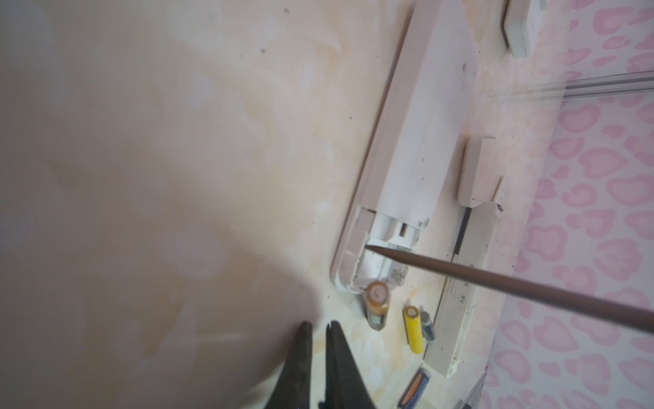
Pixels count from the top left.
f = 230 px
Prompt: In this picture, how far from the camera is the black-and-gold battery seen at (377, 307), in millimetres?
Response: 108 mm.

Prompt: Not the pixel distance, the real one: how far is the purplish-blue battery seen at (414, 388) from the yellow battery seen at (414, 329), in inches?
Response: 3.1 in.

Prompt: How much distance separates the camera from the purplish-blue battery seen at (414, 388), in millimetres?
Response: 201 mm.

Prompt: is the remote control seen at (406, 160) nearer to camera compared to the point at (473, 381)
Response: Yes.

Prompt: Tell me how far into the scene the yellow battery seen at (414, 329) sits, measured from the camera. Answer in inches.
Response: 6.5 in.

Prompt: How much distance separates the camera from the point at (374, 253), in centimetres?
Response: 10.0 cm.

